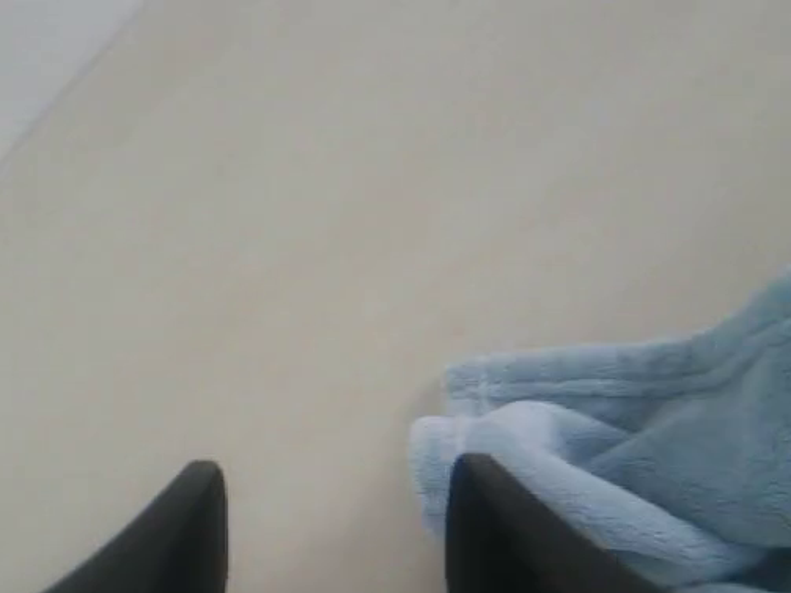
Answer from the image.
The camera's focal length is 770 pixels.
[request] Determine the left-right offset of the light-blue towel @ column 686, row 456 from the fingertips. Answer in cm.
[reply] My estimate is 11.5 cm to the right.
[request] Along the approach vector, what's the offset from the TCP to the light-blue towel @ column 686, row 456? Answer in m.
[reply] Roughly 0.130 m.
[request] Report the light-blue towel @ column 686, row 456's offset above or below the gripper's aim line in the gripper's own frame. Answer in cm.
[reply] Go 5.5 cm down.
